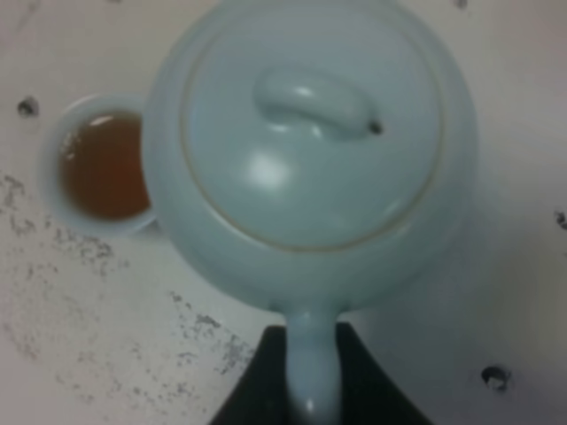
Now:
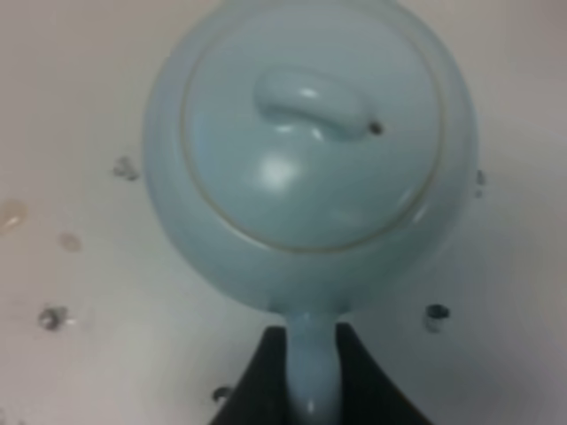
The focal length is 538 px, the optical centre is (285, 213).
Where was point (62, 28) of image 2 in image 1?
out of view
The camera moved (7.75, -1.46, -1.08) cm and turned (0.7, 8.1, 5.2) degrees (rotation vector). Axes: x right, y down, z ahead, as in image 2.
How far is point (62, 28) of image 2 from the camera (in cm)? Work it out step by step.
Match in image 1: out of view, so can't triangulate
Depth ≈ 26.9 cm
